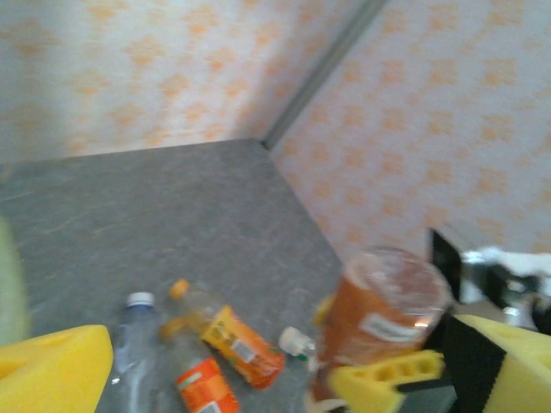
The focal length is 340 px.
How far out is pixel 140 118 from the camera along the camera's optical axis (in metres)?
0.60

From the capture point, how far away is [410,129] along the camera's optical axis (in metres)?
0.69

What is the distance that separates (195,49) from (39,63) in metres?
0.22

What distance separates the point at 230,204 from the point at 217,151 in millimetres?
150

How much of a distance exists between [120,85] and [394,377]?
0.53m

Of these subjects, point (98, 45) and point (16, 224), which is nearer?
point (98, 45)

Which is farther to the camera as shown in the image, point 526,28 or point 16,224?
point 526,28

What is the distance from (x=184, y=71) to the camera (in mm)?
570

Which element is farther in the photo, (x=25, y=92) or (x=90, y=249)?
(x=90, y=249)

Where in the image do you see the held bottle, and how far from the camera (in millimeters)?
[383,314], 175 millimeters

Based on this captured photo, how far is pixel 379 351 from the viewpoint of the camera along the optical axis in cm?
19.0

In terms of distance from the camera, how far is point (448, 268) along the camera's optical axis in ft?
0.72

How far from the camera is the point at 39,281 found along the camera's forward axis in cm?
45.4

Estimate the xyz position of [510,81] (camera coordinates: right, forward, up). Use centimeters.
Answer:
(40.0, 55.9, 21.0)

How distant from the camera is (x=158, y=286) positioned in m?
0.54

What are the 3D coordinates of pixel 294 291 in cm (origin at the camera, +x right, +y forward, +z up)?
(4.7, 67.8, -16.8)

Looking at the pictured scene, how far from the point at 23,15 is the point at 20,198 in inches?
10.16

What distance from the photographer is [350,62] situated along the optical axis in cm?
73.7
